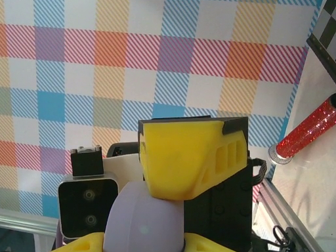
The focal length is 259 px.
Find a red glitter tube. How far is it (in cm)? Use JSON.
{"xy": [315, 128], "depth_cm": 44.7}
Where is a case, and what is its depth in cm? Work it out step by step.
Pixel: (145, 249)
Edges: (103, 244), (183, 244)
Span in pixels = 183 - 103 = 80 px
True span ≈ 2.5 cm
Depth = focal length × true span / span in pixels = 259 × 2.5 / 80 = 8.1 cm
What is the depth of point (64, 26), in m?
0.69
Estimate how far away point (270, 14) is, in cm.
60.8
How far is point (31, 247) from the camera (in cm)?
339.6
